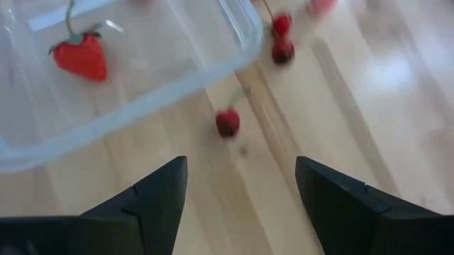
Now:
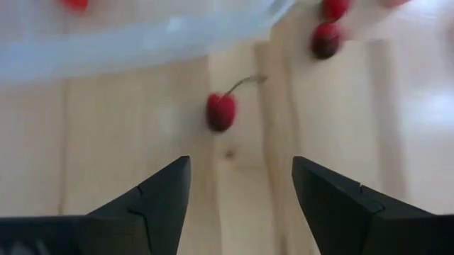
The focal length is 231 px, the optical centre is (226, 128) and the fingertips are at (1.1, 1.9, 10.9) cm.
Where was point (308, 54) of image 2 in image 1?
[272, 65]
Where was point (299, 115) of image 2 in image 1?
[282, 111]
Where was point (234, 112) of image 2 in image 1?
[238, 123]
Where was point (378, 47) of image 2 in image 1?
[319, 48]
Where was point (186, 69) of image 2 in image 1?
[191, 100]
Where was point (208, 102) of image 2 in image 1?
[217, 119]
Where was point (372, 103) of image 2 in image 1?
[329, 89]
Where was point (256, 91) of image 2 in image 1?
[248, 104]
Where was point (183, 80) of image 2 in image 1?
[191, 109]
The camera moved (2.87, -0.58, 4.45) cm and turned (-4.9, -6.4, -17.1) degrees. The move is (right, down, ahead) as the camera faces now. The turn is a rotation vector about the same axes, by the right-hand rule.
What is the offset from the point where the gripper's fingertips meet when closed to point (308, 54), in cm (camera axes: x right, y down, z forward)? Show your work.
Match in image 1: (272, 65)
Lens distortion: small
With the camera's turn undone = (272, 65) rotated by (4.9, 6.4, 17.1) degrees = (322, 62)
Disparity in x = 322 - 308 = 14 px
Pixels from centre = 322 - 226 = 96 px
Depth = (focal length * move right - pixels from centre * move ahead) / disparity = (231 * 2.87 - 96 * 4.45) / 14 = (662.97 - 427.2) / 14 = 235.77 / 14 = 16.8 cm
Right of the camera = (x - centre x) * depth / focal length = (308 - 226) * 16.8 / 231 = 6.0 cm
Down from the camera = (y - centre y) * depth / focal length = (54 - 128) * 16.8 / 231 = -5.4 cm
Offset = (right, down, depth) - fingertips = (6.0, -5.4, 16.8) - (1.1, 1.9, 10.9) = (4.9, -7.3, 5.9) cm
Would the fingertips close on that exact spot? no
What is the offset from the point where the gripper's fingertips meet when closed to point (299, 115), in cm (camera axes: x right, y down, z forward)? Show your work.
Match in image 1: (282, 111)
Lens distortion: small
With the camera's turn undone = (282, 111) rotated by (4.9, 6.4, 17.1) degrees = (316, 112)
Disparity in x = 316 - 299 = 17 px
Pixels from centre = 316 - 226 = 90 px
Depth = (focal length * move right - pixels from centre * move ahead) / disparity = (231 * 2.87 - 90 * 4.45) / 17 = (662.97 - 400.5) / 17 = 262.47 / 17 = 15.4 cm
Right of the camera = (x - centre x) * depth / focal length = (299 - 226) * 15.4 / 231 = 4.9 cm
Down from the camera = (y - centre y) * depth / focal length = (115 - 128) * 15.4 / 231 = -0.9 cm
Offset = (right, down, depth) - fingertips = (4.9, -0.9, 15.4) - (1.1, 1.9, 10.9) = (3.8, -2.8, 4.5) cm
Would the fingertips close on that exact spot? no
